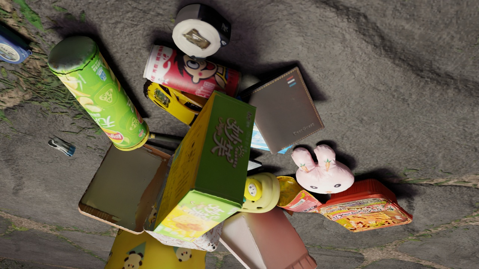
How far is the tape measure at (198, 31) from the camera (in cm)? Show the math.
Opposite edges: (172, 31), (231, 31)
True span ≈ 7.6 cm
Span in pixels = 231 − 172 = 59 px
Focal length ≈ 340 px
Depth = focal length × true span / span in pixels = 340 × 7.6 / 59 = 43.8 cm
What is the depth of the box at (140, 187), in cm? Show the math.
Opposite edges: (94, 173), (223, 223)
True span ≈ 27.4 cm
Span in pixels = √((223 − 94)² + (223 − 173)²) = 138 px
Depth = focal length × true span / span in pixels = 340 × 27.4 / 138 = 67.5 cm
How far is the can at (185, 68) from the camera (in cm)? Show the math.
Opposite edges: (147, 60), (238, 90)
True span ≈ 13.9 cm
Span in pixels = √((238 − 147)² + (90 − 60)²) = 96 px
Depth = focal length × true span / span in pixels = 340 × 13.9 / 96 = 49.2 cm
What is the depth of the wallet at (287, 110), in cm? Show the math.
Opposite edges: (258, 82), (287, 148)
True span ≈ 11.2 cm
Span in pixels = √((287 − 258)² + (148 − 82)²) = 72 px
Depth = focal length × true span / span in pixels = 340 × 11.2 / 72 = 52.9 cm
